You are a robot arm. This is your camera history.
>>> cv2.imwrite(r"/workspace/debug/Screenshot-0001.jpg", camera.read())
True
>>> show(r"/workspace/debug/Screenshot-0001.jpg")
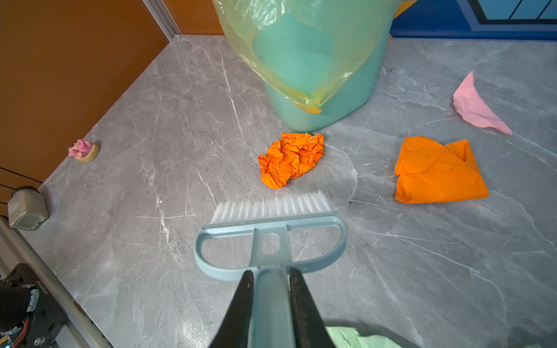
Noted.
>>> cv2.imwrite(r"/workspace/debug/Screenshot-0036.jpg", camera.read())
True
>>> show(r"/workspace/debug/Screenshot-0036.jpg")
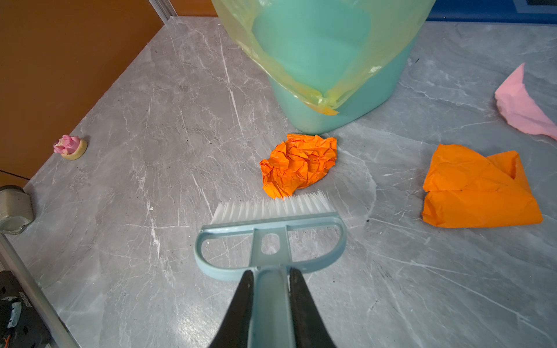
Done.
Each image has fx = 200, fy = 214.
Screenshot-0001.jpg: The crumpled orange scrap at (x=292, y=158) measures 80 millimeters across.
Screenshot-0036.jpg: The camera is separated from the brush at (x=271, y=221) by 133 millimeters.
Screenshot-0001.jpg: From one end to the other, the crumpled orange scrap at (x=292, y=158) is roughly 118 millimeters.
